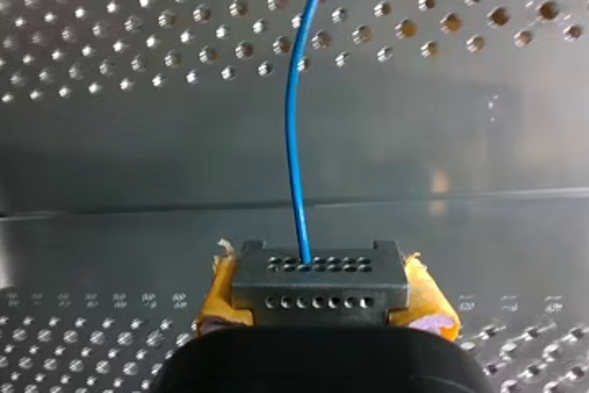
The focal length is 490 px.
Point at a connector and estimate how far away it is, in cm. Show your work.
Pixel: (321, 277)
Endpoints: (233, 283), (406, 283)
Apparent span = 406 - 233 = 173 px
Physical span ≈ 4.0 cm
Distance = focal length · physical span / apparent span = 490 · 4.0 / 173 = 11.3 cm
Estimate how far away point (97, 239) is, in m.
0.29
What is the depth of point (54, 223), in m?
0.30
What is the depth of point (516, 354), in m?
0.25
